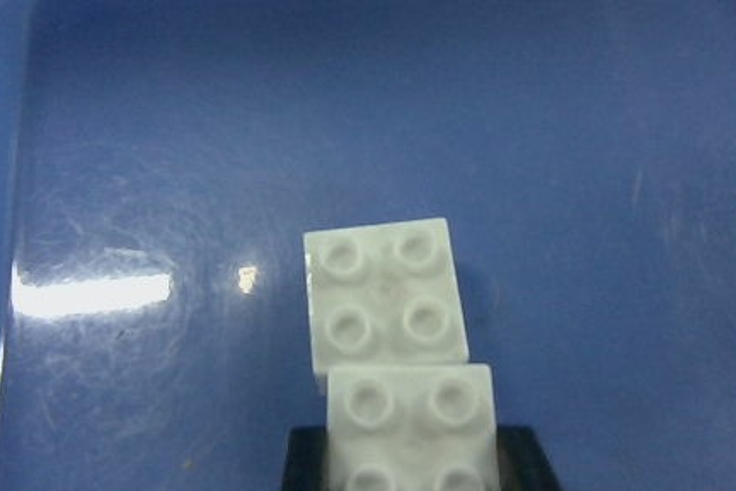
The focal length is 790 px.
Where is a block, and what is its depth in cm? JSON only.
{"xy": [411, 430], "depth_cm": 15.0}
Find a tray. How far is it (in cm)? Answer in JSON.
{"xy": [578, 19], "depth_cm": 22.3}
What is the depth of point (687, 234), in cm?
19.3
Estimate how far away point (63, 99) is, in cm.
21.8
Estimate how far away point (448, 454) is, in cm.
14.7
